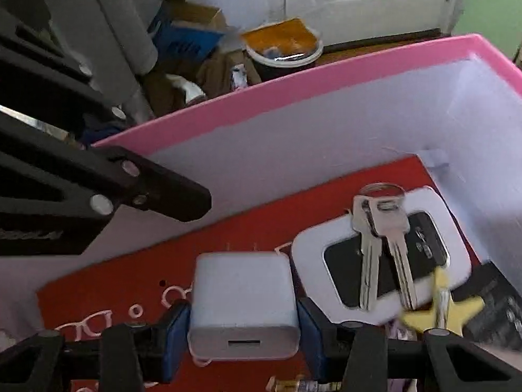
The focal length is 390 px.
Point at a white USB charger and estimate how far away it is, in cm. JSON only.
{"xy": [244, 308], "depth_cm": 12.4}
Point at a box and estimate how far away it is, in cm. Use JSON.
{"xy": [299, 87], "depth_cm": 15.5}
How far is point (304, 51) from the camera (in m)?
1.028
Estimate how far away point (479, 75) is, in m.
0.175
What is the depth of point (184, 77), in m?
1.083
